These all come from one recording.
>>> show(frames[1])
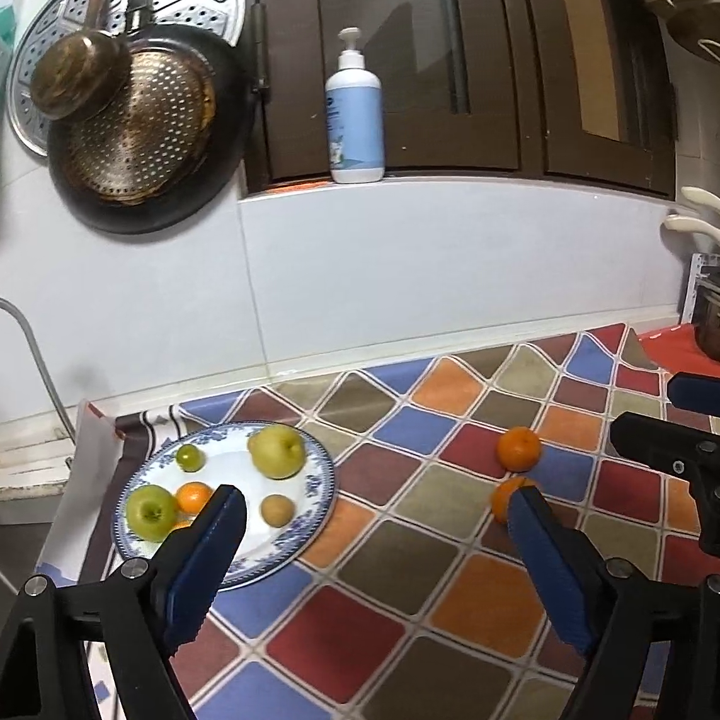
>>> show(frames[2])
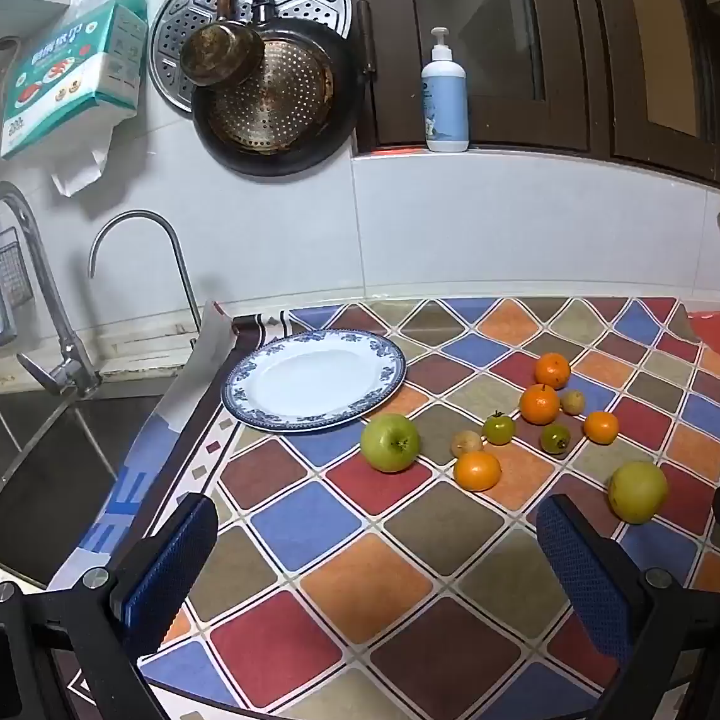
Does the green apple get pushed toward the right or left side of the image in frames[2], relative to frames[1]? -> Right.
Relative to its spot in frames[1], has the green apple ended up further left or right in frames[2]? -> Right.
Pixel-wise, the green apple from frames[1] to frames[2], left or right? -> Right.
